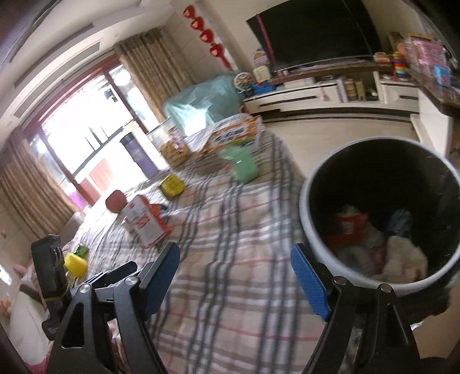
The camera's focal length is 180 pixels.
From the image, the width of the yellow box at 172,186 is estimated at 0.051 m.
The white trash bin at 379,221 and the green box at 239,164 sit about 0.265 m from each other.
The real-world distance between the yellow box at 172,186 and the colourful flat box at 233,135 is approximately 0.199 m.
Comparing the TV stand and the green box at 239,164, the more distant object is the TV stand.
